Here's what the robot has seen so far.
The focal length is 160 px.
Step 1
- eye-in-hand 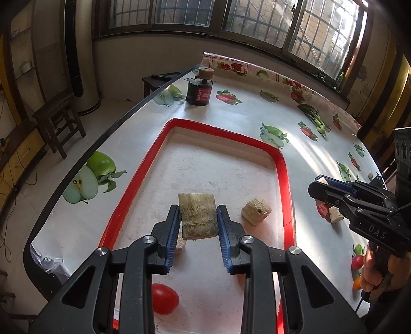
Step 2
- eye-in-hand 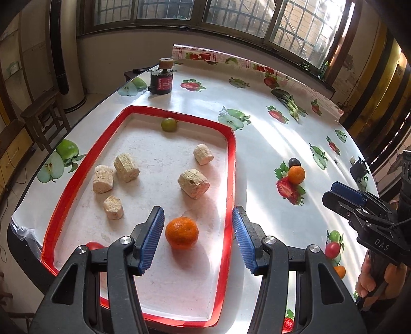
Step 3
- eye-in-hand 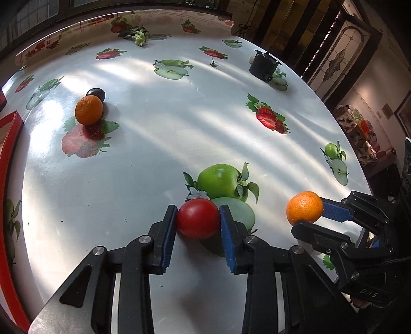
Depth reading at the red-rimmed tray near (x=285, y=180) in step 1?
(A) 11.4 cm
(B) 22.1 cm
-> (B) 22.1 cm
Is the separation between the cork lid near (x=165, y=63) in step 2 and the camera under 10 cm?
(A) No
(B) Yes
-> (A) No
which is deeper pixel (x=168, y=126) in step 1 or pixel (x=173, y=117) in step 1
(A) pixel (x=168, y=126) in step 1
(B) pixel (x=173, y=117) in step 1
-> (B) pixel (x=173, y=117) in step 1
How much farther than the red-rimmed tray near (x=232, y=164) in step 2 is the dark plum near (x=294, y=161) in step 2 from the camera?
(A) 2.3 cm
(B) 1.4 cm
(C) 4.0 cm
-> (C) 4.0 cm
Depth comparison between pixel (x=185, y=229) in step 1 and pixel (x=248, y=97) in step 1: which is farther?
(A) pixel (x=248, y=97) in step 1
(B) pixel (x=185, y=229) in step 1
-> (A) pixel (x=248, y=97) in step 1
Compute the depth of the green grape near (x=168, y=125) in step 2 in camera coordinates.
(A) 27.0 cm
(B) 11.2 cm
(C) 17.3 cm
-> (A) 27.0 cm
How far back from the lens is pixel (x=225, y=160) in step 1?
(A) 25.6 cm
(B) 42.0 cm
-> (A) 25.6 cm
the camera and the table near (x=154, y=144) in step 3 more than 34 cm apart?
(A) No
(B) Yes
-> (A) No
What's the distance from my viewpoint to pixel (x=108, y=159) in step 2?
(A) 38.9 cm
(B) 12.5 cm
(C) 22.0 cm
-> (C) 22.0 cm
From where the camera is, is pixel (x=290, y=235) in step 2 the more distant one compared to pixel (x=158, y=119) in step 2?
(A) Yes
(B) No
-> (B) No
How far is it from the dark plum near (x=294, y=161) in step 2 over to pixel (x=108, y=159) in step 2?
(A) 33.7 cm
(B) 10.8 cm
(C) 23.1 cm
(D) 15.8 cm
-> (A) 33.7 cm
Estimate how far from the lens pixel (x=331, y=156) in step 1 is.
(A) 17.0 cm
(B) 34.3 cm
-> (B) 34.3 cm
